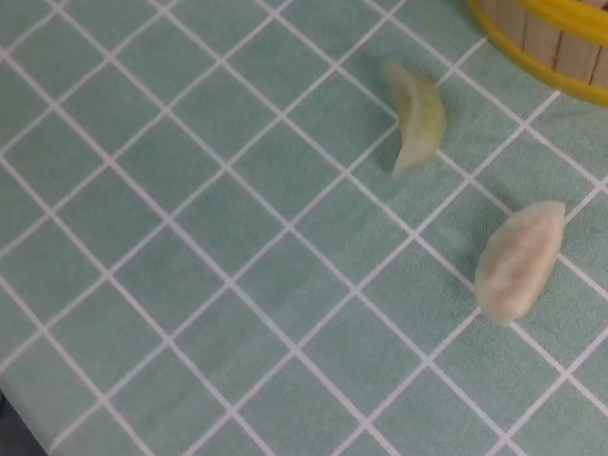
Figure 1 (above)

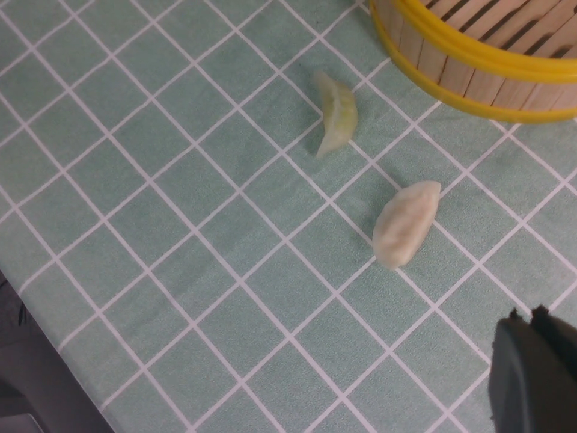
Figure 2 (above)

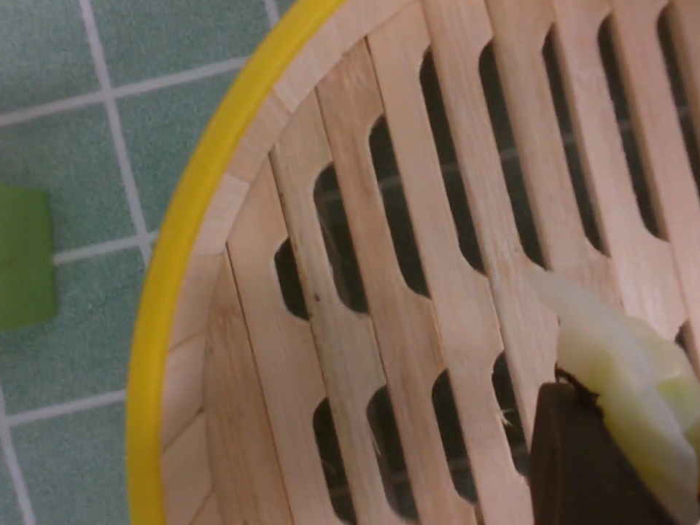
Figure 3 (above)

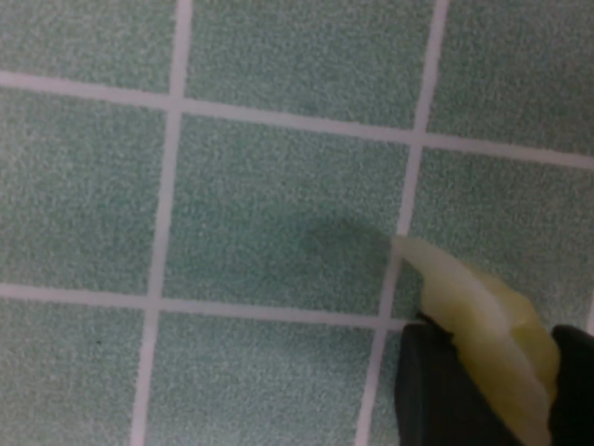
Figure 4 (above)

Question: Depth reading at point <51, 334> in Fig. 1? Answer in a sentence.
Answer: The depth of point <51, 334> in Fig. 1 is 38.8 cm.

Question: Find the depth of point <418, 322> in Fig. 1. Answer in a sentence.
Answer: The z-distance from the camera to point <418, 322> in Fig. 1 is 35.2 cm.

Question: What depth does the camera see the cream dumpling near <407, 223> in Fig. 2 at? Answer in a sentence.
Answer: The distance from the camera to the cream dumpling near <407, 223> in Fig. 2 is 33.4 cm.

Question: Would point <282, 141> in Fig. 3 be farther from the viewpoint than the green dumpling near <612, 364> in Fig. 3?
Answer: Yes.

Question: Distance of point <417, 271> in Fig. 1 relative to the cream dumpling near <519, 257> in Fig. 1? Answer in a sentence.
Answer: The distance of the cream dumpling near <519, 257> in Fig. 1 from point <417, 271> in Fig. 1 is about 5.0 cm.

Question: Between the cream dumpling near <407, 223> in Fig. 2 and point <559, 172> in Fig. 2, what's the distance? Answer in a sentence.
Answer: As the crow flies, the cream dumpling near <407, 223> in Fig. 2 to point <559, 172> in Fig. 2 is 11.1 cm.

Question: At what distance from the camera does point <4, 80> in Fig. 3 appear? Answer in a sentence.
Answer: Seen from the camera, point <4, 80> in Fig. 3 lies at a depth of 17.6 cm.

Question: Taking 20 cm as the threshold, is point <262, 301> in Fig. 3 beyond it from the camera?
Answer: No.

